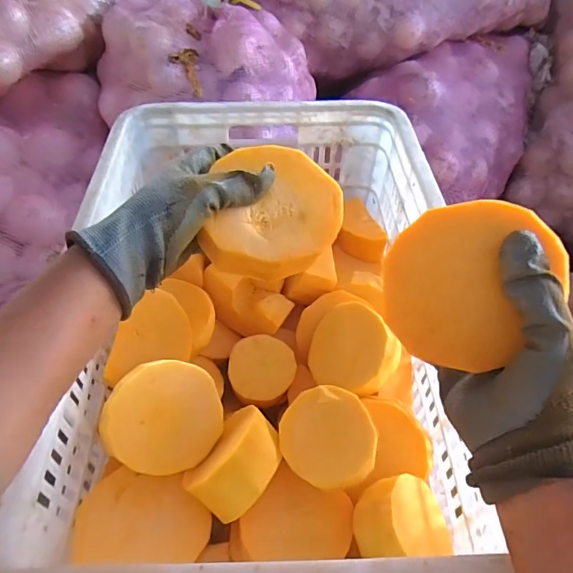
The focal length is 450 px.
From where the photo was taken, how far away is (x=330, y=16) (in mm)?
804

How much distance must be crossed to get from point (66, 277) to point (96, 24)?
0.67m

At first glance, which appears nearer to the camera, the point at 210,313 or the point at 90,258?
the point at 90,258

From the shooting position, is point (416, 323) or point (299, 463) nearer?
point (416, 323)

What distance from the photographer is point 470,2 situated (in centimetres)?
82.0

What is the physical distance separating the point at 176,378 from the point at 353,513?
0.19m

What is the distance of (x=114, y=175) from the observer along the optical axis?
48.2 centimetres

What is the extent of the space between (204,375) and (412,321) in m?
0.20

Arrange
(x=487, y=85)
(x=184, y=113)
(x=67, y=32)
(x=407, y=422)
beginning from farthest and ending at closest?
(x=487, y=85)
(x=67, y=32)
(x=184, y=113)
(x=407, y=422)

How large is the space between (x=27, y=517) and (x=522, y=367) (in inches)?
12.85

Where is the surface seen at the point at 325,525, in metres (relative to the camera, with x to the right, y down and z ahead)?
(0.033, 0.203, 0.379)

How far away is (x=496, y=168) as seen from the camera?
33.88 inches

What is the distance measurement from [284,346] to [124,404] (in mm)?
196

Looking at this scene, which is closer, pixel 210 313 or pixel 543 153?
pixel 210 313

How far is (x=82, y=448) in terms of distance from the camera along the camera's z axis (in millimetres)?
392

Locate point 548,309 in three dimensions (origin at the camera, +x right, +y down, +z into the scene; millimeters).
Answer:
(138, 12, 236)

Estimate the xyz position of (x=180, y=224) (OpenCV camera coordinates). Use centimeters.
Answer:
(-7.4, -4.3, 31.3)

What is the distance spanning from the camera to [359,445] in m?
0.38

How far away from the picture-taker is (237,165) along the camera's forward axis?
35.4cm

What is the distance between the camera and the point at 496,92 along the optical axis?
0.86 m

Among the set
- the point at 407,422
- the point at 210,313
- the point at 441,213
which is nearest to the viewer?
the point at 441,213

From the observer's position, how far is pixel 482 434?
0.25 m

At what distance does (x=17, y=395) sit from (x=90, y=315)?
6.1cm
